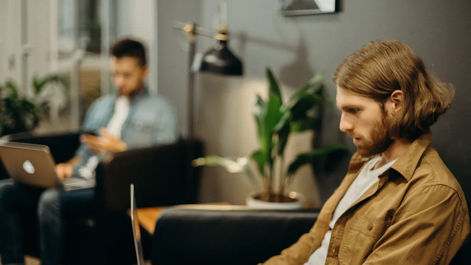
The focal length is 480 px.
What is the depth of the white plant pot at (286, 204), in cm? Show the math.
Opposite edges: (245, 200), (304, 200)
Physical span ≈ 25.4 cm
Apparent span = 304 - 245 = 59 px
Distance = focal length × physical span / apparent span = 480 × 25.4 / 59 = 206.6 cm
